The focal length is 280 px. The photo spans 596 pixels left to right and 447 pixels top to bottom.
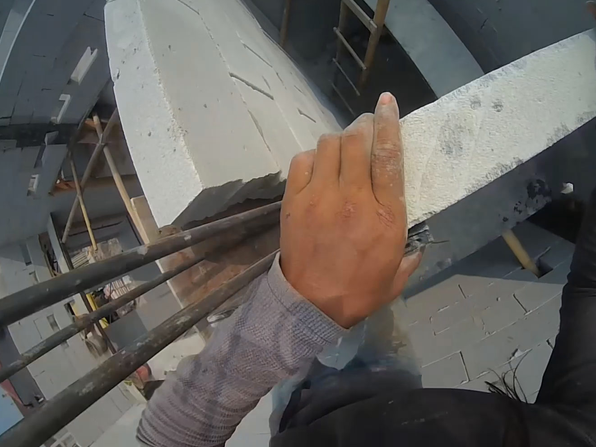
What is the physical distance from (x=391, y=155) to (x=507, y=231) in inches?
54.07

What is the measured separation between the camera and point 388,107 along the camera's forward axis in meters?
0.172

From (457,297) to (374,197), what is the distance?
1.530m

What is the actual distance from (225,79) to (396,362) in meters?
0.670

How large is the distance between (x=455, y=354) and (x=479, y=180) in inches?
44.12

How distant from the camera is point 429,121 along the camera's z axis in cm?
17.1

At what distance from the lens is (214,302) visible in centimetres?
13.7

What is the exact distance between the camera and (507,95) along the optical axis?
145 millimetres

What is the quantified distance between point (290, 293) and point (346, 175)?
8.4cm

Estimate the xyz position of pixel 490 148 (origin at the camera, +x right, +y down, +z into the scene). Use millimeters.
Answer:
(135, -55, 159)

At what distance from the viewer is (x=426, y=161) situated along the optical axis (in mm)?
177

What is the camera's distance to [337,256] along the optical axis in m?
0.174

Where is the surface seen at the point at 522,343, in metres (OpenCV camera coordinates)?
(0.848, 0.479, 0.739)

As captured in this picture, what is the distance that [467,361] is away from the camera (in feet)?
2.843

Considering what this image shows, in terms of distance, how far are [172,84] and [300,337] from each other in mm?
274

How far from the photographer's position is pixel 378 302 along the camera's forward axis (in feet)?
0.600

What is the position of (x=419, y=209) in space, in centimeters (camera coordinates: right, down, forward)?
(8.6, -1.0, 18.5)

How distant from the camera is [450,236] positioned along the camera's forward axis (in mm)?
1163
